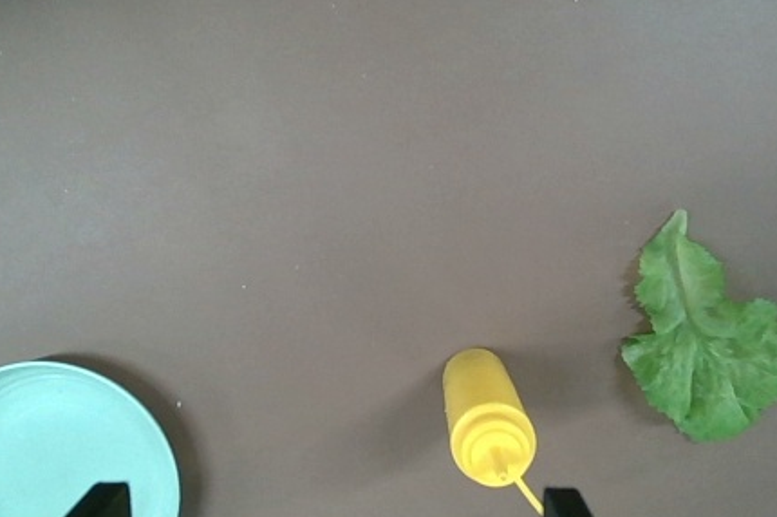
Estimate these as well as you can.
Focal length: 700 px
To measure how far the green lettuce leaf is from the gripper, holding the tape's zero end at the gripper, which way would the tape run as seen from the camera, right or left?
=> right
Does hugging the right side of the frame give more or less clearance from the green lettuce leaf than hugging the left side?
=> less
